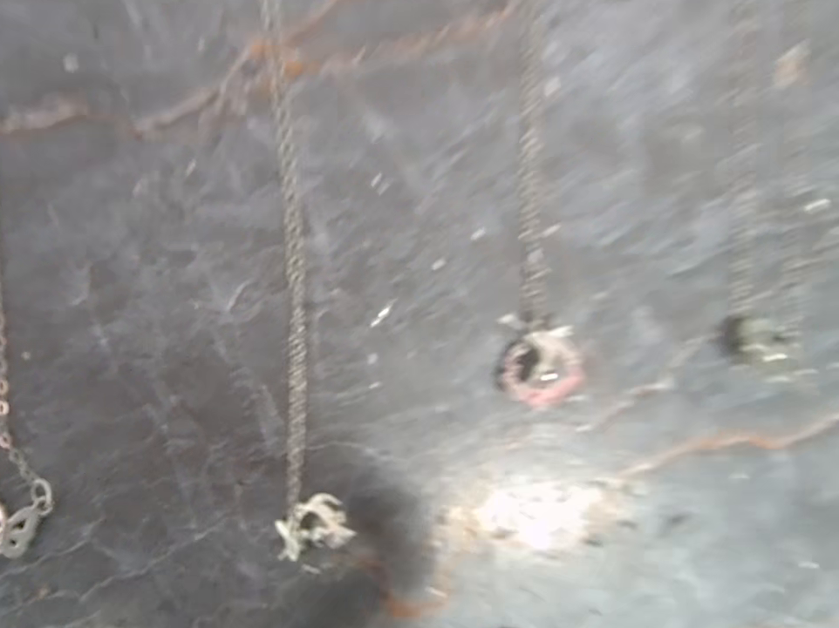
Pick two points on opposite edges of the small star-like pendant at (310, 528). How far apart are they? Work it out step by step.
Physical span: about 1.3 cm
Edges: (282, 541), (345, 512)
Span in pixels = sqrt((345 - 282)^2 + (541 - 512)^2) = 69 px
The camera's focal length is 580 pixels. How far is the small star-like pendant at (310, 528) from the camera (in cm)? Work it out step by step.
Depth = focal length * physical span / span in pixels = 580 * 1.3 / 69 = 10.9 cm
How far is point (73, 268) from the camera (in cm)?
10.5
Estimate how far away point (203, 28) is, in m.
0.105
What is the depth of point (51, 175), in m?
0.103
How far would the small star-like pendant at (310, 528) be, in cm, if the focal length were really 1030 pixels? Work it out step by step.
Depth = focal length * physical span / span in pixels = 1030 * 1.3 / 69 = 19.4 cm
